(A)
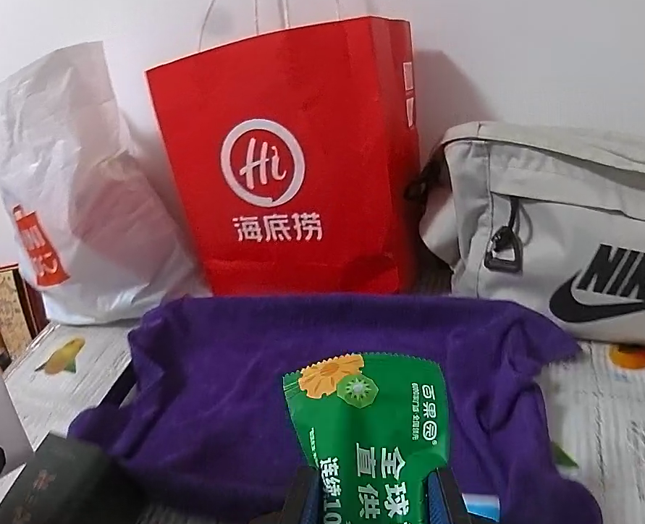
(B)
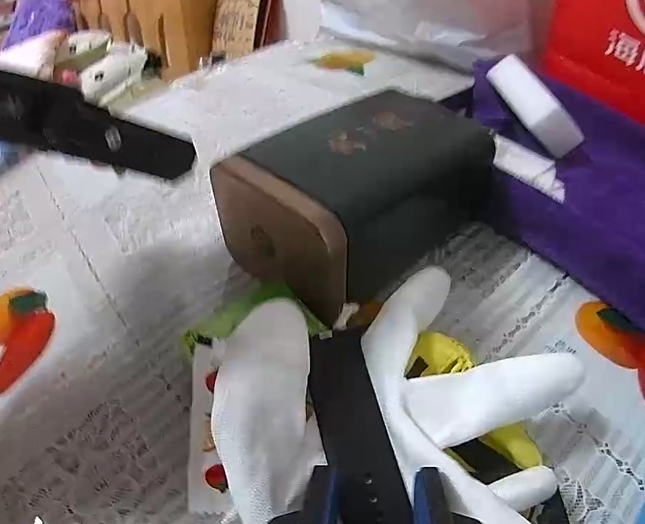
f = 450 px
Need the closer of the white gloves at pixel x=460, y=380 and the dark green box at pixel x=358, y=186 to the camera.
the white gloves
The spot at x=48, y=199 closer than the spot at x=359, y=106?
no
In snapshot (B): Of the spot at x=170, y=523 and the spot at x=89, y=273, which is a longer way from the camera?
the spot at x=89, y=273
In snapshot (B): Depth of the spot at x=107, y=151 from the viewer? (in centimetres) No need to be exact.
13 cm
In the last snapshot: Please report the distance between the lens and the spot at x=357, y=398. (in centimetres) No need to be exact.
14 cm
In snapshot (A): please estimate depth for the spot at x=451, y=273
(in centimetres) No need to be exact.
47 cm
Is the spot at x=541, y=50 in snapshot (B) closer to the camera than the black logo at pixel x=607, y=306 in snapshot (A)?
no
